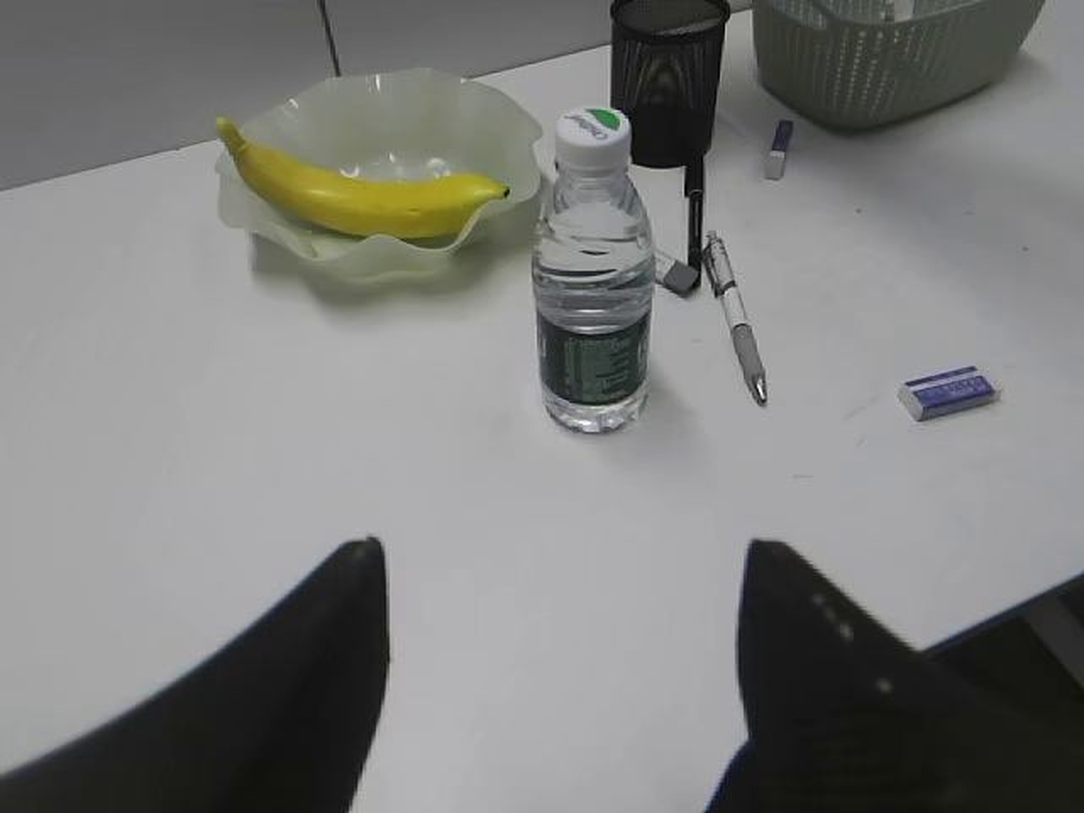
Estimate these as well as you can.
In this photo, the way the banana must go, left or right, to reach the bottle is right.
Which way the basket near 856,63 moves to reach the banana, left or right in the image: left.
Along the image's vertical axis, the bottle is displaced from the basket near 856,63 in this direction: down.
Sliding the banana over to the basket near 856,63 would move it in the image in this vertical direction: up.
depth from camera, the bottle vs the basket near 856,63: closer
the banana is the destination; in depth from the camera, the bottle goes farther
